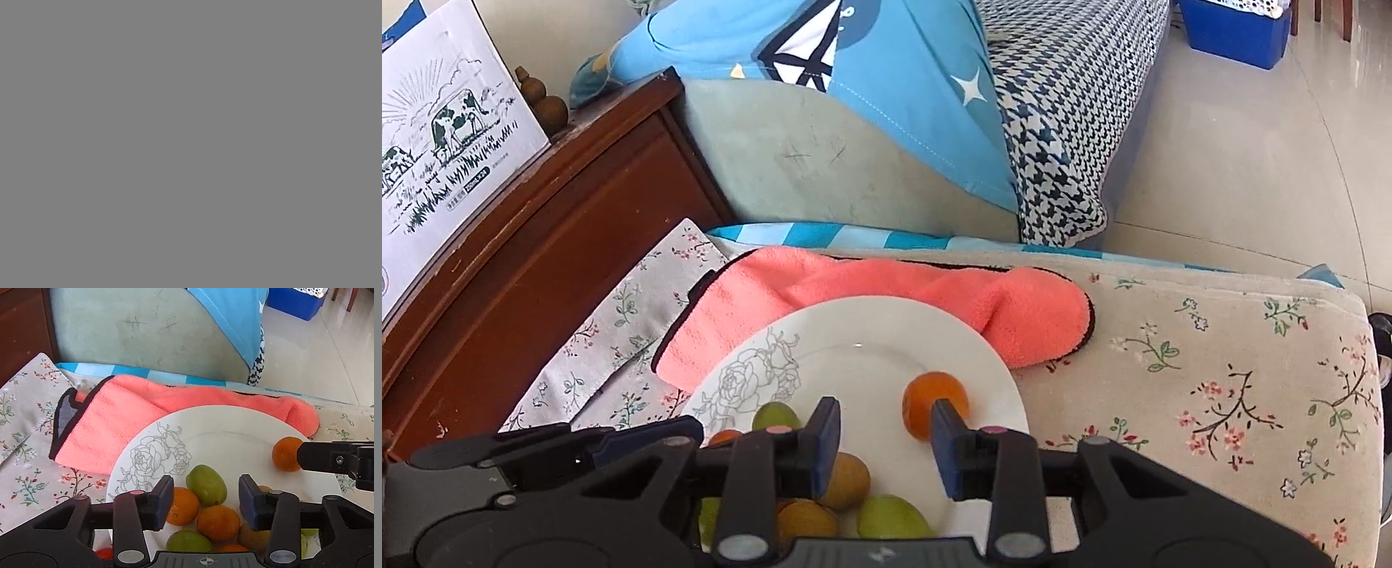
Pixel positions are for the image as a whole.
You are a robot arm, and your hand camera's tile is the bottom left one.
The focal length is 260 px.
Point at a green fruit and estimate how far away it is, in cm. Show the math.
Location: (206, 485)
Edges: (195, 495), (220, 475)
Apparent span = √((220 - 195)² + (495 - 475)²) = 32 px
True span ≈ 2.5 cm
Depth = focal length · true span / apparent span = 260 · 2.5 / 32 = 20.3 cm
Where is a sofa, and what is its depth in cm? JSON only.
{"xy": [138, 325], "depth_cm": 33.2}
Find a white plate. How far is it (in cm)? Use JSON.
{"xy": [207, 436], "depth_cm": 25.3}
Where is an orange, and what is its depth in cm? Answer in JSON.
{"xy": [218, 523], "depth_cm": 17.1}
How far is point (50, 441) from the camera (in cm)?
24.9
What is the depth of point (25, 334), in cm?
27.9
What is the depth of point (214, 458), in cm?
24.0
